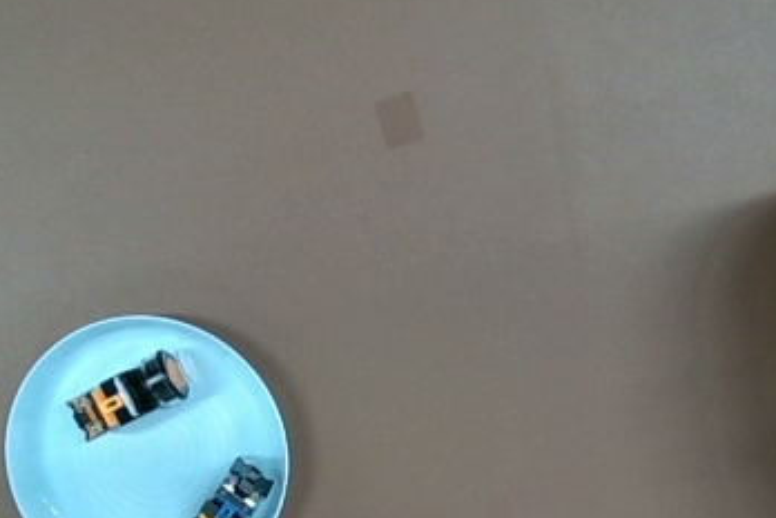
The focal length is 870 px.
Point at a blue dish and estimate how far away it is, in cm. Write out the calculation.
Location: (99, 501)
Edge pixels: (5, 455), (288, 455)
Apparent size = 288 - 5 = 283 px
Physical size ≈ 18.6 cm
Depth = focal length * physical size / apparent size = 870 * 18.6 / 283 = 57.2 cm
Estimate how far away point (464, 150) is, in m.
0.538
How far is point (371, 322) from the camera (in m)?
0.556
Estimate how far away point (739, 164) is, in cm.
53.0
